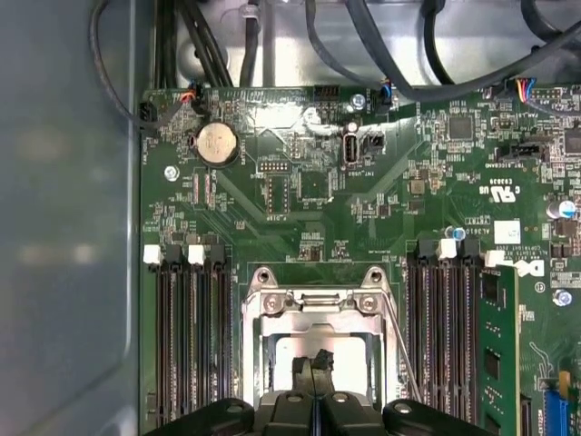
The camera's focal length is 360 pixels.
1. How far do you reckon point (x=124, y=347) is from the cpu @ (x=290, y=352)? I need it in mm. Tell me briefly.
Straight-line distance, point (x=124, y=347) to the cpu @ (x=290, y=352): 79 millimetres.
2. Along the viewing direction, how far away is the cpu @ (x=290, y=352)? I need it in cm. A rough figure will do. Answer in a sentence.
The cpu @ (x=290, y=352) has a depth from the camera of 17 centimetres.
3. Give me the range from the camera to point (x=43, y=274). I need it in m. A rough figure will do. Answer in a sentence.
The camera sees point (x=43, y=274) at a depth of 0.12 metres.
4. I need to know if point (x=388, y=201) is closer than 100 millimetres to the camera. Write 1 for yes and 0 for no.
0
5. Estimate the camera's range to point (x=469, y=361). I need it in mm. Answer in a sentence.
Relative to the camera, point (x=469, y=361) sits at a depth of 175 millimetres.
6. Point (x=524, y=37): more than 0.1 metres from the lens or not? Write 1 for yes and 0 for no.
1
